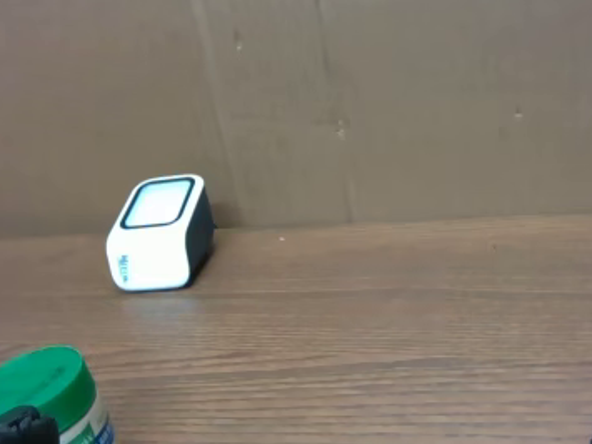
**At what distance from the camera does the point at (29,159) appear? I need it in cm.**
81.1 centimetres

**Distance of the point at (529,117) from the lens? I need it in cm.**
55.4 centimetres

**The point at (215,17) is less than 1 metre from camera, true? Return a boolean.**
True

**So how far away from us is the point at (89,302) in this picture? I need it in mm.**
594 millimetres

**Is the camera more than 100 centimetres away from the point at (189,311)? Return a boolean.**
False

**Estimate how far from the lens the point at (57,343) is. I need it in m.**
0.527 metres

